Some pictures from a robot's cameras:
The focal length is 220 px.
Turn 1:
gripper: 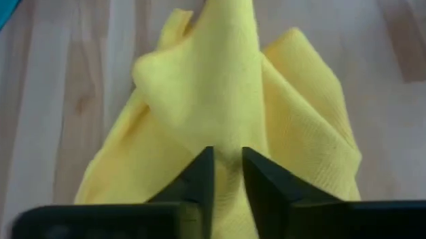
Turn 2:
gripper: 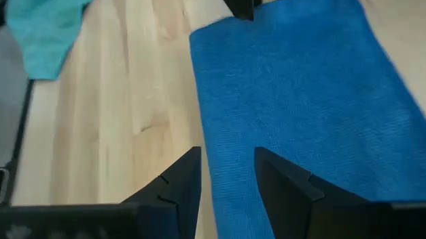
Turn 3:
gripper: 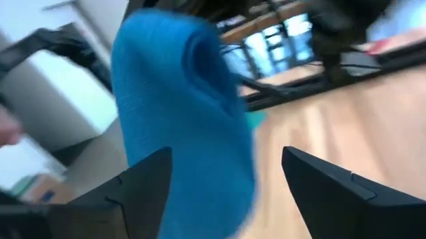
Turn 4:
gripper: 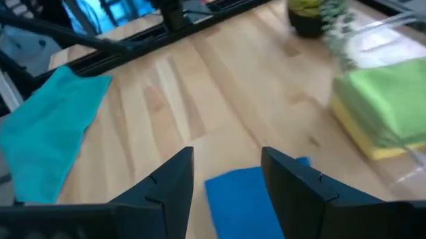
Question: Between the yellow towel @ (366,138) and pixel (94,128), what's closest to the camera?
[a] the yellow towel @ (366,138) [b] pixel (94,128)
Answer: [a]

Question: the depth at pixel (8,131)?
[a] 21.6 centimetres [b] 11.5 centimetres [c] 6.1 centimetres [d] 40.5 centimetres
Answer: [d]

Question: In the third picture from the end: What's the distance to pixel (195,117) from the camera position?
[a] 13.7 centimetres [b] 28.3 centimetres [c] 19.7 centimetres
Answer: [c]

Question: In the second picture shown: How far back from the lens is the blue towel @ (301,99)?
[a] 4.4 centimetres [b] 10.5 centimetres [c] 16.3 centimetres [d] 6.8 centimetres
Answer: [c]

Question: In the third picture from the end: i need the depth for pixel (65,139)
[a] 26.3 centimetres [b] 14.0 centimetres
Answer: [a]

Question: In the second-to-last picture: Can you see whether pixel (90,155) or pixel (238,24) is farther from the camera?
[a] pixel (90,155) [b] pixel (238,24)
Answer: [a]

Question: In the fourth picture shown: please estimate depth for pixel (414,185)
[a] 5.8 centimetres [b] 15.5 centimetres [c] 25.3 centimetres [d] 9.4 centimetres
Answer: [c]

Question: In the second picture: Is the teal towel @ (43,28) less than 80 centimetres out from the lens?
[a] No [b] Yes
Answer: [b]

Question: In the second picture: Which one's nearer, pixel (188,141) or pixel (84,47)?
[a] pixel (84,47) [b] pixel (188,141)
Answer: [b]

